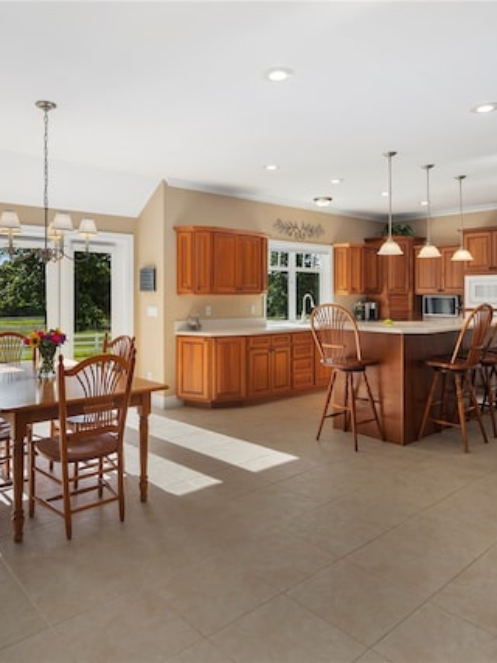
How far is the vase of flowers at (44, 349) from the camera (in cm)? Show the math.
Endpoints: (47, 329), (47, 376)
Real span ≈ 33.3 cm
Span in the image = 376 - 329 = 47 px
Focal length ≈ 510 px
Depth = focal length × real span / span in the image = 510 × 33.3 / 47 = 361.3 cm
